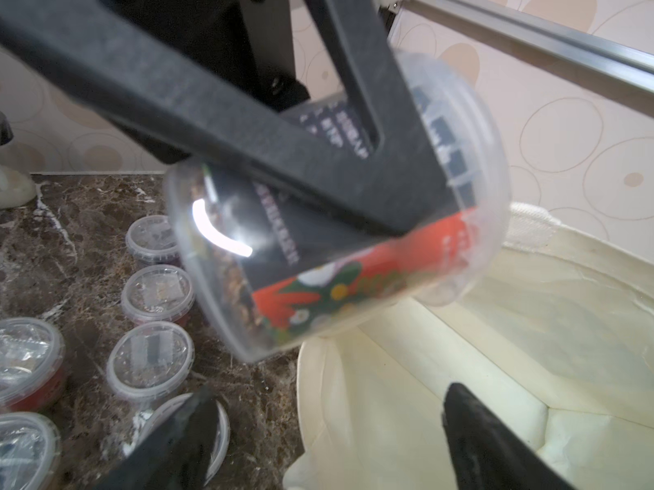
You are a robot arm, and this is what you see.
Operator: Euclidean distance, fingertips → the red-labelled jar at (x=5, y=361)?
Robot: Approx. 11.5 inches.
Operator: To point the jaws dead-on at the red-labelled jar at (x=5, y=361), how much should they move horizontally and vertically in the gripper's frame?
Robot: Left: 10.3 inches, down: 3.5 inches.
